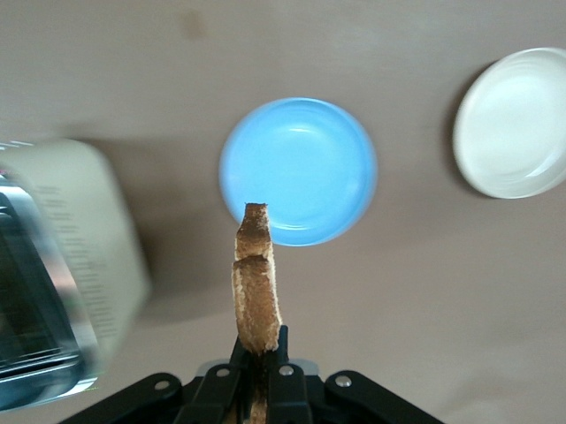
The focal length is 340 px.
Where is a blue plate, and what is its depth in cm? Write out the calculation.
Location: (299, 156)
Opposite edges: (233, 132), (365, 208)
Apparent span = √((365 - 233)² + (208 - 132)²) = 152 px
True span ≈ 20.9 cm
Depth = focal length · true span / apparent span = 340 · 20.9 / 152 = 46.7 cm
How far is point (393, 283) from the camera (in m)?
0.544
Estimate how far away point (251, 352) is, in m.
0.134
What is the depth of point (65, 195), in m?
0.331
